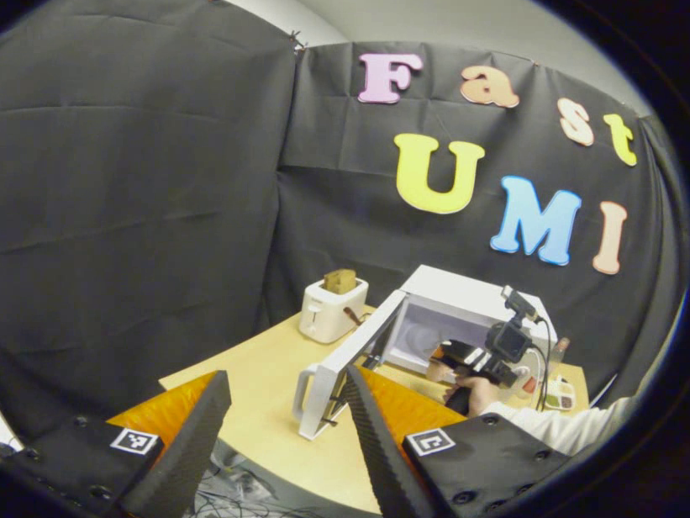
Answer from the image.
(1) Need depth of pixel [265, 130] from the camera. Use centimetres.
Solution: 95.6 cm from the camera.
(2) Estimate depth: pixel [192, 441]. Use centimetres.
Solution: Depth: 6.7 cm.
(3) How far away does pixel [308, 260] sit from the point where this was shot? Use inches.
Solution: The depth is 46.0 in.
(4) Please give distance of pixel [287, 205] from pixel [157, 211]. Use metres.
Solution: ~0.602 m
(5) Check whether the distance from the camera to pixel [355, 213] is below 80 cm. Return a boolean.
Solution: false
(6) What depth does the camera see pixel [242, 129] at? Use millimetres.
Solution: It's about 859 mm away.
